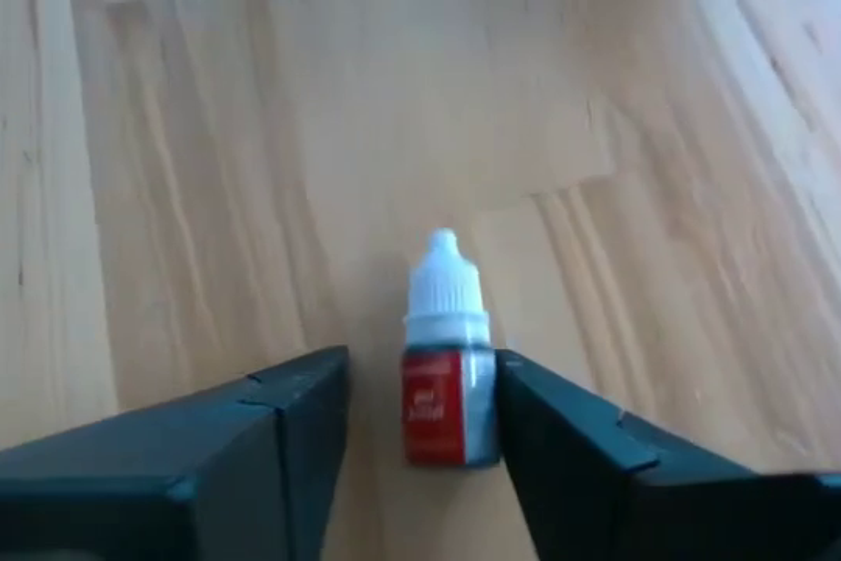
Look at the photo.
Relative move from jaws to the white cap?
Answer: 0.3 cm right, 1.5 cm up, 0.8 cm back
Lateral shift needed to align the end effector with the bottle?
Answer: 0.3 cm right
